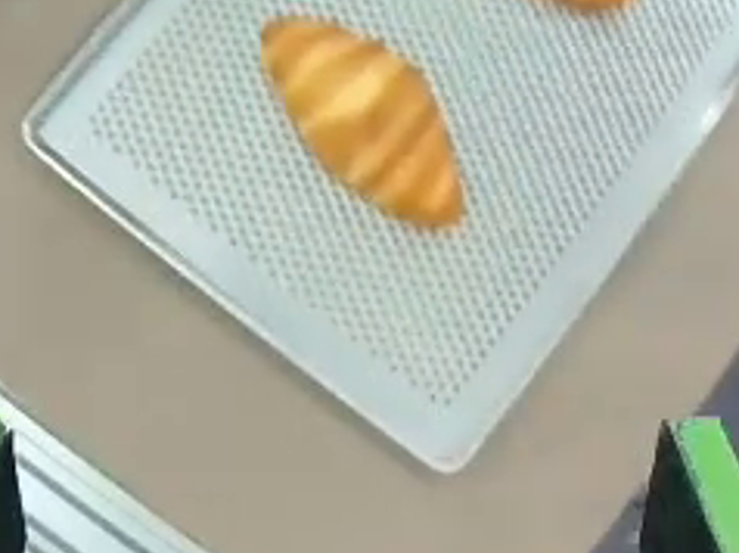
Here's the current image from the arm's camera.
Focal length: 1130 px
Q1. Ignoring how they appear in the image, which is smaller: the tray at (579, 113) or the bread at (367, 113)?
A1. The bread.

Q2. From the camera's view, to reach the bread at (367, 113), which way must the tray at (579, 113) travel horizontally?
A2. Left.

